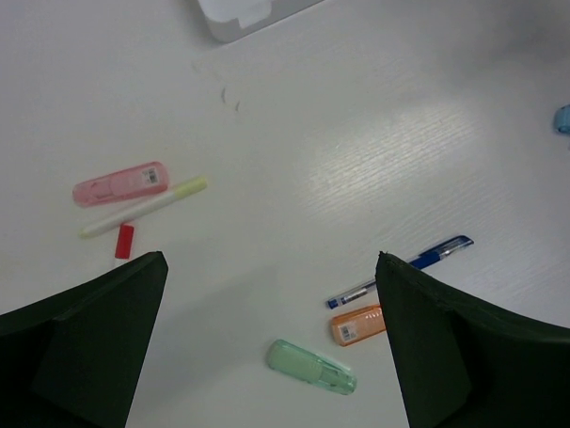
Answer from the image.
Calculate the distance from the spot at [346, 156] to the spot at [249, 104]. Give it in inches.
4.1 in
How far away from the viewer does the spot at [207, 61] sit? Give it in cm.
34.4 cm
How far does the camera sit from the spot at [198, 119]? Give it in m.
0.342 m
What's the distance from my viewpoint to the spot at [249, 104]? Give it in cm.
34.5 cm
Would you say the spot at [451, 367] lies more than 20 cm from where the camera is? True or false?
false
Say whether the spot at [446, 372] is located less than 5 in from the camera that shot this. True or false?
true
